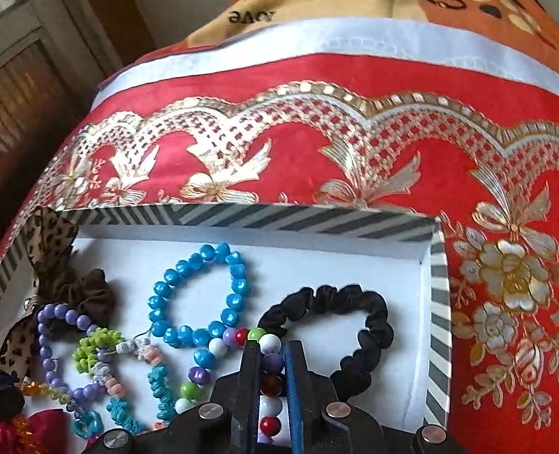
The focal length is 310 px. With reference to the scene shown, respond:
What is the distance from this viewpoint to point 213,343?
141 millimetres

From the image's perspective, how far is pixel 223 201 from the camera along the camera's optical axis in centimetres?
22.1

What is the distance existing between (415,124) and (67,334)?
28.9 centimetres

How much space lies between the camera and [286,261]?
171 millimetres

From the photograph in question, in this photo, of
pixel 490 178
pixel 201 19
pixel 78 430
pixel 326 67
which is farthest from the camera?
pixel 201 19

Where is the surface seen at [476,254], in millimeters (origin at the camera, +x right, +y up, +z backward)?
(116, -12, -154)

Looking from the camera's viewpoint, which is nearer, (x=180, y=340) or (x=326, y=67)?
(x=180, y=340)

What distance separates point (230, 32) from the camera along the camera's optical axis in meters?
0.291

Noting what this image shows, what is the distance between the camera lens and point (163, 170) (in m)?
0.248

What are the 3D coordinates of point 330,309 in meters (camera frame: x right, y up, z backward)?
(0.025, -0.039, -0.144)

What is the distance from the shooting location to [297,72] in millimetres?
236

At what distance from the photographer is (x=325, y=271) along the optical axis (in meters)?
0.163

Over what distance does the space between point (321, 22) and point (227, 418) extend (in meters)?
0.304

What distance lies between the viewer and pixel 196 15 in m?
0.531

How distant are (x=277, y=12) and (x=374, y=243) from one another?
0.276 metres

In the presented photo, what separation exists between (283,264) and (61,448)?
0.595 feet

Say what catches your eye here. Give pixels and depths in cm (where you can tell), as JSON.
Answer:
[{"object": "black scrunchie", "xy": [363, 318], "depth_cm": 14.2}, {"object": "multicolour bead bracelet", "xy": [270, 424]}]
